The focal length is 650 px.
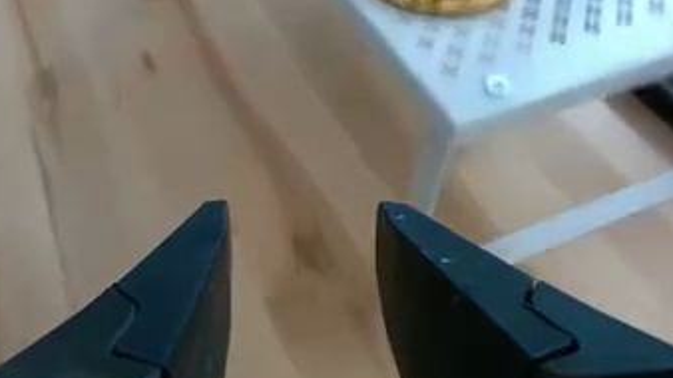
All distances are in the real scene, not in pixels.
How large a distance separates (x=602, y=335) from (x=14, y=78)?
16.48 inches

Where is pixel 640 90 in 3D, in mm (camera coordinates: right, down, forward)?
(190, -64, 430)

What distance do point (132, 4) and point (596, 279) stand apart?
35.1cm

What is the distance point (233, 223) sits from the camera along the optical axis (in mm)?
351

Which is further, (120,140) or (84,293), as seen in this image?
(120,140)

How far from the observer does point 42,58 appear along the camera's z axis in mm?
416

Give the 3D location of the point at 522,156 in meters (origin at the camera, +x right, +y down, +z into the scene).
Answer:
(0.108, -0.021, 0.399)

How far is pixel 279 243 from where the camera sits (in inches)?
13.65

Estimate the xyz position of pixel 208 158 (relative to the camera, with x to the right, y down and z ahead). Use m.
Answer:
(-0.076, -0.018, 0.377)

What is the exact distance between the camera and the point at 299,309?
0.33 metres

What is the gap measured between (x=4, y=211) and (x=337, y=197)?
0.607ft

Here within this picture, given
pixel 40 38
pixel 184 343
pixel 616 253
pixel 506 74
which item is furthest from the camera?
pixel 40 38

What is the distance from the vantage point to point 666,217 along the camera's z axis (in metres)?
0.38

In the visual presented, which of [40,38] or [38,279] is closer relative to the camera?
[38,279]

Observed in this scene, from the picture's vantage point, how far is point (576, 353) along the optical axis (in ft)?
0.22

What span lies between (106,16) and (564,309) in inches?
17.33

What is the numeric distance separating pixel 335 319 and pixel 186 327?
26.4cm

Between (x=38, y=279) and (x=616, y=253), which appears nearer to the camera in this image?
(x=38, y=279)

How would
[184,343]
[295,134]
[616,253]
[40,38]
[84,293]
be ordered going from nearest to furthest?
[184,343], [84,293], [616,253], [295,134], [40,38]

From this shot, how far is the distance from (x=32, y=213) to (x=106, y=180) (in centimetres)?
4.4

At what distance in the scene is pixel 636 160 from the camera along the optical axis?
15.85 inches

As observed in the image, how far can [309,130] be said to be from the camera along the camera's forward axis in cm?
39.6

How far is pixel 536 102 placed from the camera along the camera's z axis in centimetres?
22.9
